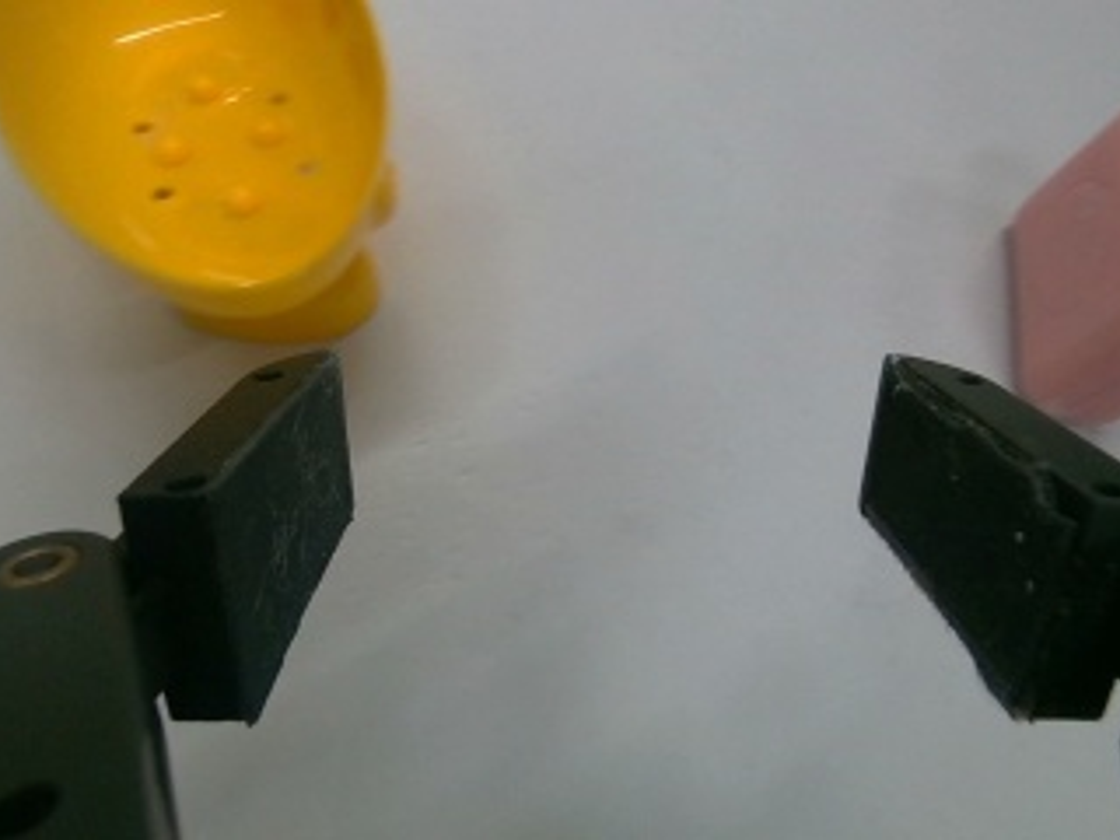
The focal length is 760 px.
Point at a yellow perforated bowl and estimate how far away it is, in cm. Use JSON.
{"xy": [190, 110], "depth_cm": 17.6}
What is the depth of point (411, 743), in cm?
14.6
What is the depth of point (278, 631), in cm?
8.4
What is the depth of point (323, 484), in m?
0.098
